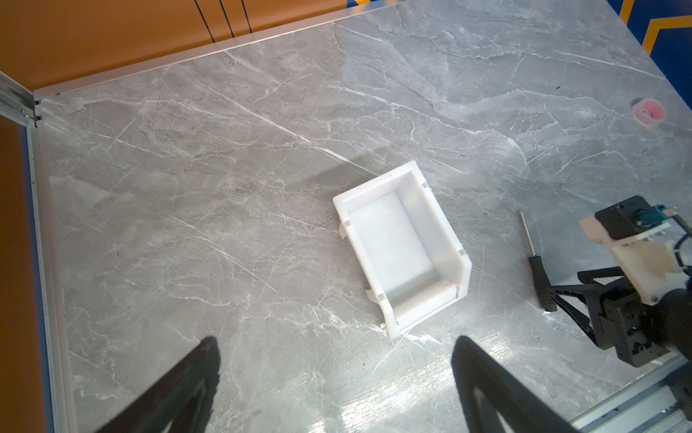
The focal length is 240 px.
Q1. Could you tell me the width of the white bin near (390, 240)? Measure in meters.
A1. Close to 0.122 meters.

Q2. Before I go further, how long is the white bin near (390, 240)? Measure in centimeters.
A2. I make the white bin near (390, 240) about 18.2 centimeters.

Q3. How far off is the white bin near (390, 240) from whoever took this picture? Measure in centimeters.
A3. 36.7 centimeters.

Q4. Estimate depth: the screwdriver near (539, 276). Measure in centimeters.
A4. I'd say 35.8 centimeters.

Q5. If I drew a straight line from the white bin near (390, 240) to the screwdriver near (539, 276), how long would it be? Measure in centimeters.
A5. Roughly 22.6 centimeters.

